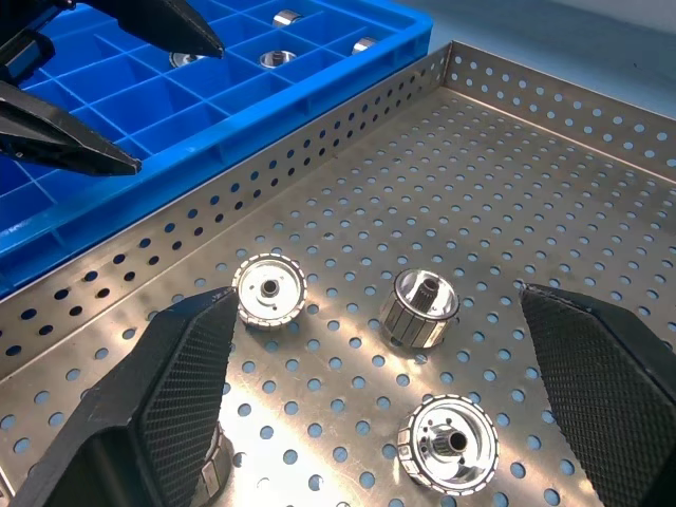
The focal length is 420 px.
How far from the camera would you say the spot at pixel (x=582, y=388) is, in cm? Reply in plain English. From where the picture was taken, the spot at pixel (x=582, y=388) is about 7.8 cm away.
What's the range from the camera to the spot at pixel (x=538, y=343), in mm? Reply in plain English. Measured from the camera, the spot at pixel (x=538, y=343) is 96 mm away.
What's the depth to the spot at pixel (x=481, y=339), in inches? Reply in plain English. The depth of the spot at pixel (x=481, y=339) is 9.5 in.
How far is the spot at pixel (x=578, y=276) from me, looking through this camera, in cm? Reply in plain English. The spot at pixel (x=578, y=276) appears at a camera distance of 26.9 cm.
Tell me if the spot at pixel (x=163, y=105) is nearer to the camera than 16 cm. no
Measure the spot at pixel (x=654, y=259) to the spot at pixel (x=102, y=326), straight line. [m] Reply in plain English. The Euclidean distance from the spot at pixel (x=654, y=259) to the spot at pixel (x=102, y=326) measures 0.352 m.
